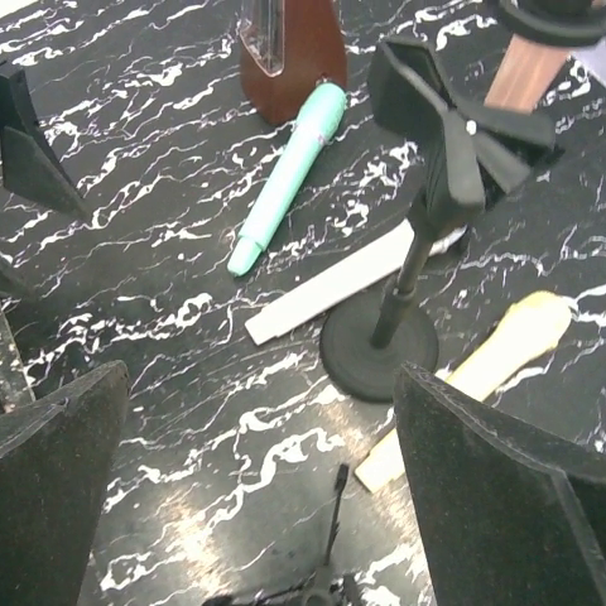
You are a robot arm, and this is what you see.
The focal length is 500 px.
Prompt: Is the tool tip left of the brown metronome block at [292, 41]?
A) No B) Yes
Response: B) Yes

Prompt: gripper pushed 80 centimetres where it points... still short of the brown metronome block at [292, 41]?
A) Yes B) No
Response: B) No

